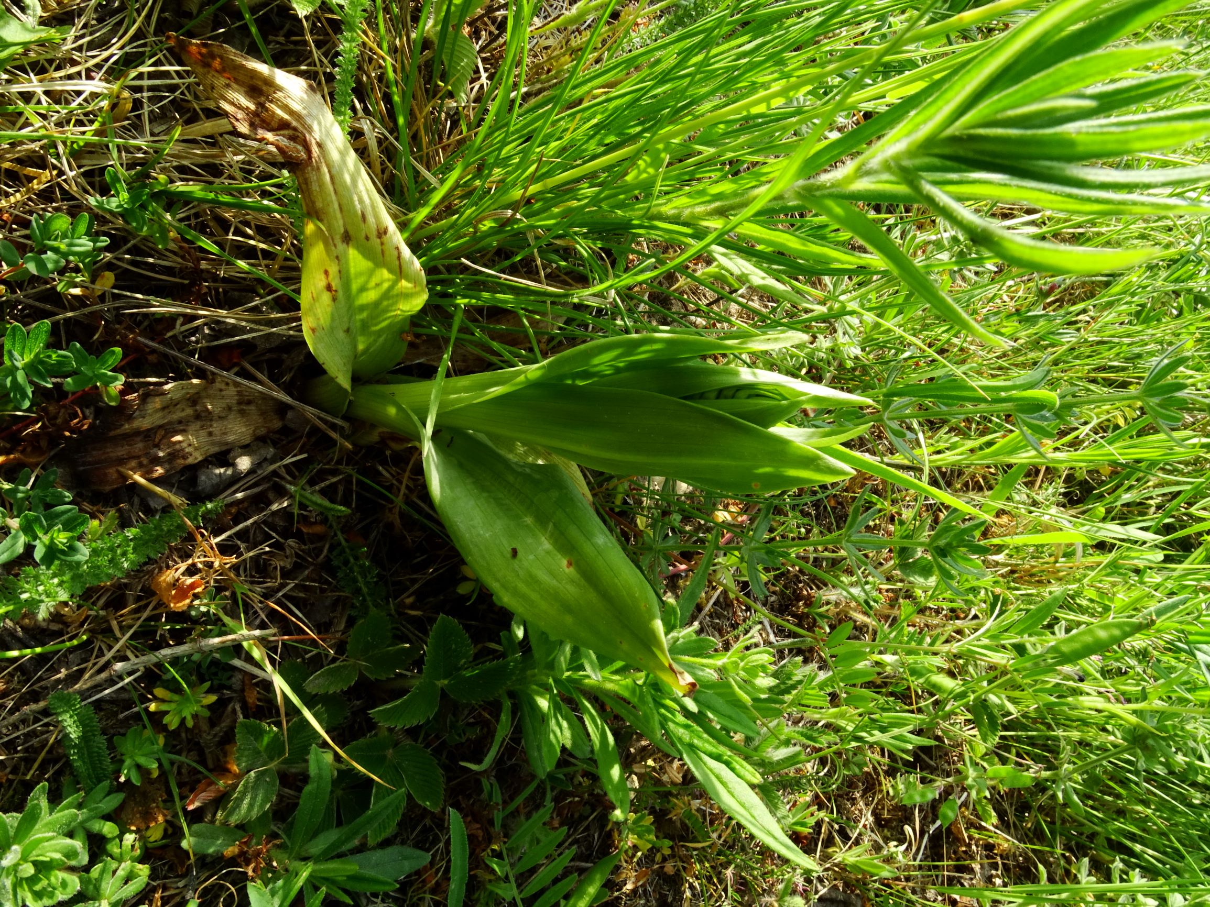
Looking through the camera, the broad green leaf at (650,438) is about 29 cm away.
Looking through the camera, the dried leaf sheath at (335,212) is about 29 cm away.
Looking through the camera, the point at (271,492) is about 35 cm away.
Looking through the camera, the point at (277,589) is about 35 cm away.
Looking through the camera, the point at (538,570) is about 30 cm away.
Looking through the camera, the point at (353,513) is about 37 cm away.
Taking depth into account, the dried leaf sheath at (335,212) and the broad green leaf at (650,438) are 11 cm apart.
